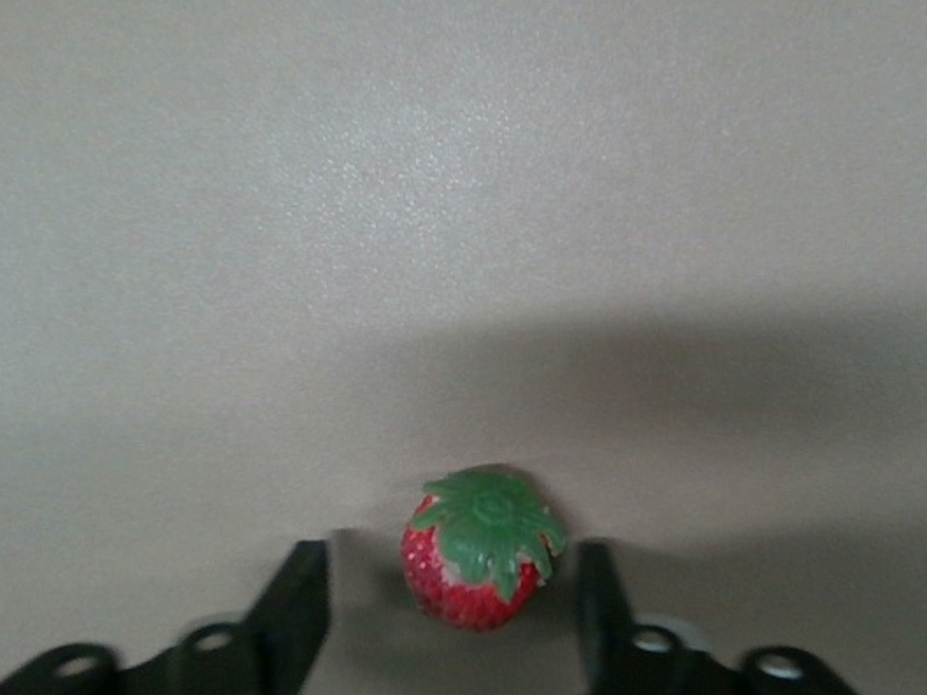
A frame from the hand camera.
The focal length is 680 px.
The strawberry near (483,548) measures 3.3 cm across.
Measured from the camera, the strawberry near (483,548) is 13.5 cm away.
